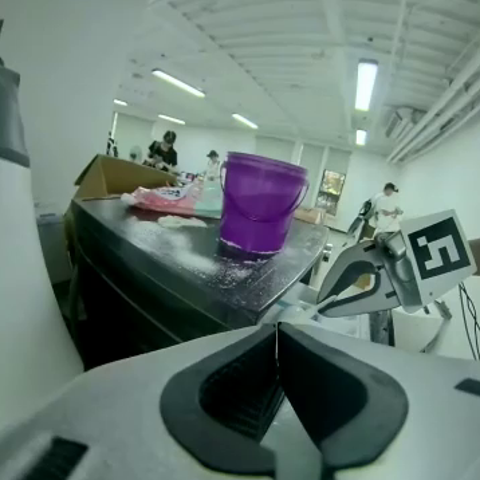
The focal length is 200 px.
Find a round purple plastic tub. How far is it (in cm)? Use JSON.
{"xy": [260, 204], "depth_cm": 33.7}
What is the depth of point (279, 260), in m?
0.35
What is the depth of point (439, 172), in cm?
242.2
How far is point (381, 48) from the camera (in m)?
1.50
